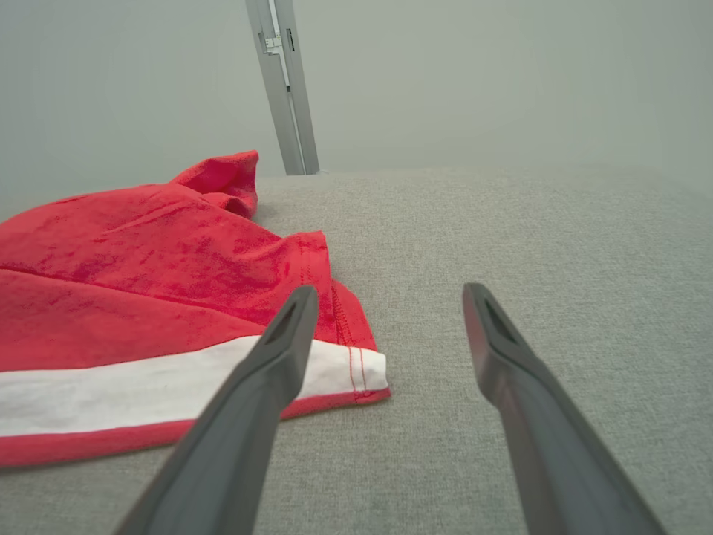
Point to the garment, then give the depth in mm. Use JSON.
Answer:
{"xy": [124, 298], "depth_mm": 214}

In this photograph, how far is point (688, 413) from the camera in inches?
6.52

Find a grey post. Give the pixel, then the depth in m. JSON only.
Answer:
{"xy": [278, 86], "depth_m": 0.695}

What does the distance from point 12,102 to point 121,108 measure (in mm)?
233

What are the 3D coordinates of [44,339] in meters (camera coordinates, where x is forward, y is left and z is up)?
(0.206, 0.172, -0.040)

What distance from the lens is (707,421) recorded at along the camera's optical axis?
0.530 feet

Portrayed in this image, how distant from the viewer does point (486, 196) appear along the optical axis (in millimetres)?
355

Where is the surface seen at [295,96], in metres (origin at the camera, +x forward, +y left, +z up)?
(0.709, 0.116, 0.328)

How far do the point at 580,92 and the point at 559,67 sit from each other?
0.212ft

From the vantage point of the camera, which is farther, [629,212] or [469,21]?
[469,21]

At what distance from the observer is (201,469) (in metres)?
0.059

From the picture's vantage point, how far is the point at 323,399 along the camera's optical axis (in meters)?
0.186

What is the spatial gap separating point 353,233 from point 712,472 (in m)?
0.259

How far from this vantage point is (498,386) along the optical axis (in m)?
0.079

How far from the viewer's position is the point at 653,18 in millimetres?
571

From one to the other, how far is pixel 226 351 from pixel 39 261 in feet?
0.407

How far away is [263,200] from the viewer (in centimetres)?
38.5

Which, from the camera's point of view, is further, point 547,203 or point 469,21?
point 469,21
